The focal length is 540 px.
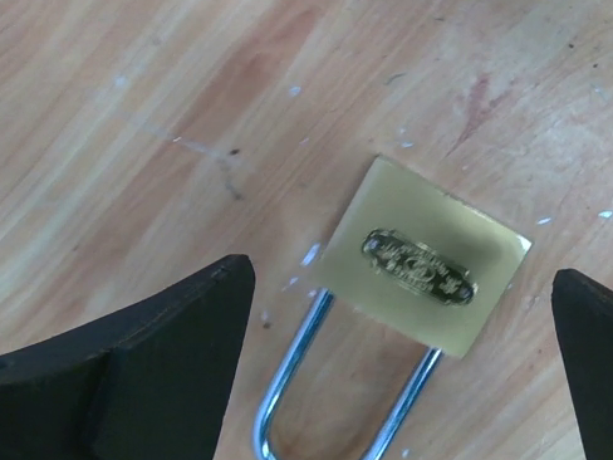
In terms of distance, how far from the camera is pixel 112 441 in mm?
88

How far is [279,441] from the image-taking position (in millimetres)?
199

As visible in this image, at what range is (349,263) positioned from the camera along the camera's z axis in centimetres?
18.4

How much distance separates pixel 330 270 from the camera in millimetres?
186

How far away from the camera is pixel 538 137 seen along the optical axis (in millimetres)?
167

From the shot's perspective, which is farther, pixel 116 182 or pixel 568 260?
pixel 116 182

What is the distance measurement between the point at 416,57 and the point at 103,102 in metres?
0.103

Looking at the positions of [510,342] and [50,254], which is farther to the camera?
[50,254]

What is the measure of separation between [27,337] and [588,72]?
210 millimetres

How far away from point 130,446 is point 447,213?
4.66 inches

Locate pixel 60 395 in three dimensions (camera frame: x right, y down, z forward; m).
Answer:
(-0.030, 0.021, 0.075)

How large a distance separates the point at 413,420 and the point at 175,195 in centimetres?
11.3

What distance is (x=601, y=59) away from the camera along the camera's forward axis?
0.524 ft

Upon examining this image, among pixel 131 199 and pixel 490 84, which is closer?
pixel 490 84

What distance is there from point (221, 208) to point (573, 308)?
0.115m

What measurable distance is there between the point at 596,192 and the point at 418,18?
82 mm

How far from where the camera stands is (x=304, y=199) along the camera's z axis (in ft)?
0.600

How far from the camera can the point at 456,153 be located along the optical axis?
172 millimetres

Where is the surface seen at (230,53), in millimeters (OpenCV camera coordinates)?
(-24, -57, 179)

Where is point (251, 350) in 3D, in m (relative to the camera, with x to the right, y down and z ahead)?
(-0.018, 0.041, 0.195)

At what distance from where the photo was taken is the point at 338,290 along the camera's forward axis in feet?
0.612
